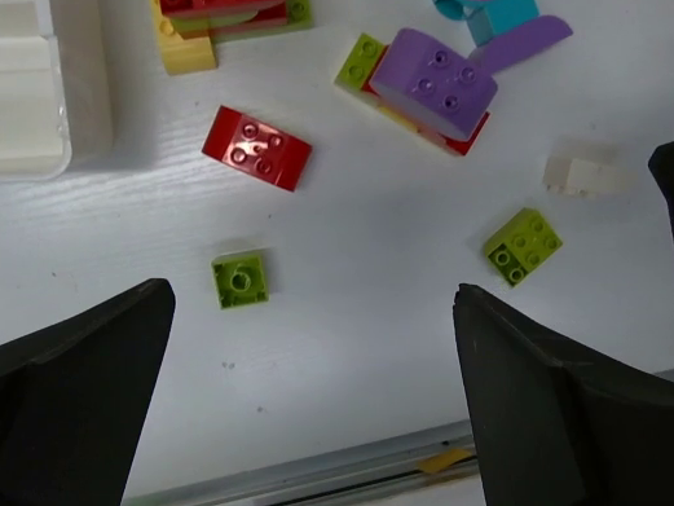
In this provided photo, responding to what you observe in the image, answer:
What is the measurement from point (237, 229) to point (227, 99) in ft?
0.283

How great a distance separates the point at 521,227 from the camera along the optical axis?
1.129 feet

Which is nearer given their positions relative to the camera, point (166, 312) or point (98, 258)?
point (166, 312)

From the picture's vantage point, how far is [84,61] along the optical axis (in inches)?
10.65

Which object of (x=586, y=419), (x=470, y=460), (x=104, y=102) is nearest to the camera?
(x=586, y=419)

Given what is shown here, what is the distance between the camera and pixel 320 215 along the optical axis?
34.8 cm

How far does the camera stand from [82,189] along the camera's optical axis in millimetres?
328

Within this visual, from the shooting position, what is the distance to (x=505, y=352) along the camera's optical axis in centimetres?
10.4

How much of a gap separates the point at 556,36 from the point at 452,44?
65 mm

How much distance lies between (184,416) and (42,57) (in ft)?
0.840

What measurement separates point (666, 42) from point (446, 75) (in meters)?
0.209

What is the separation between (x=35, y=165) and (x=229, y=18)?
15.4cm

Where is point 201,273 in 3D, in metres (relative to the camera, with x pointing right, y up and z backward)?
(-0.093, -0.014, -0.346)

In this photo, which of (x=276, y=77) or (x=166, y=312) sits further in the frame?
(x=276, y=77)

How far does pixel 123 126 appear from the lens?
1.060ft

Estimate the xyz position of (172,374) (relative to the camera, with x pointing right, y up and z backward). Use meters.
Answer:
(-0.115, -0.085, -0.357)

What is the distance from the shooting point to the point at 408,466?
390mm

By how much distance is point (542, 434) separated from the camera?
0.282 feet

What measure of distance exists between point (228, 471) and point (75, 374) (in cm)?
31.2

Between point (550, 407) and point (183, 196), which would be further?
point (183, 196)

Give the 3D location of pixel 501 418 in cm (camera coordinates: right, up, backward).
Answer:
(3.4, -3.4, -10.7)

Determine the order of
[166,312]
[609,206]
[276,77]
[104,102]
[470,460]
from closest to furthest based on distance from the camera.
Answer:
1. [166,312]
2. [104,102]
3. [276,77]
4. [609,206]
5. [470,460]

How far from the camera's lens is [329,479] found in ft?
1.261
